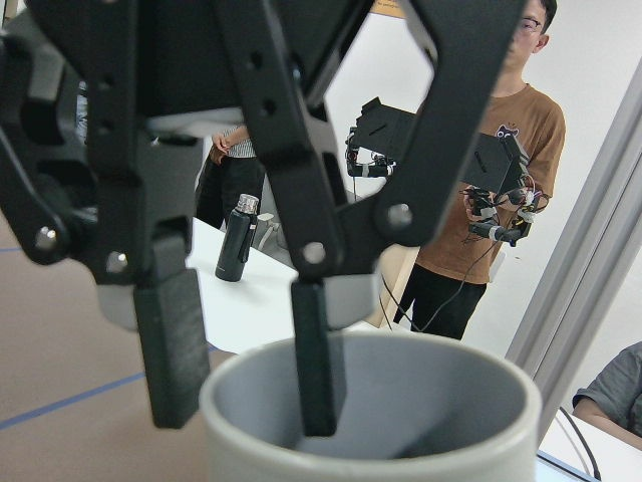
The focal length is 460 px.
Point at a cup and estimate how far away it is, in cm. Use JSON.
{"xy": [437, 411], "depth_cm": 14.9}
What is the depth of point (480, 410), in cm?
13.7
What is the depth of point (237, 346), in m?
0.92
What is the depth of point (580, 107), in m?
2.07
